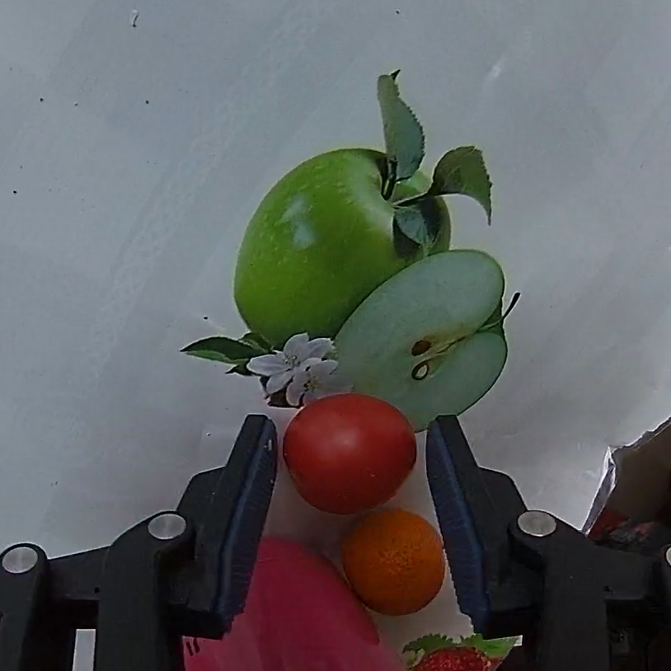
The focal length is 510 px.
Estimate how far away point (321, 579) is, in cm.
13.5
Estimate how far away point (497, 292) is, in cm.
12.7
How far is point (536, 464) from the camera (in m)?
0.173
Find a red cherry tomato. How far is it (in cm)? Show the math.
Location: (348, 447)
Endpoints: (289, 470), (413, 433)
Size in the image = √((413 − 289)² + (470 − 433)²) = 129 px
Actual size ≈ 3.0 cm
Depth = focal length × actual size ÷ size in the image = 510 × 3.0 ÷ 129 = 11.9 cm
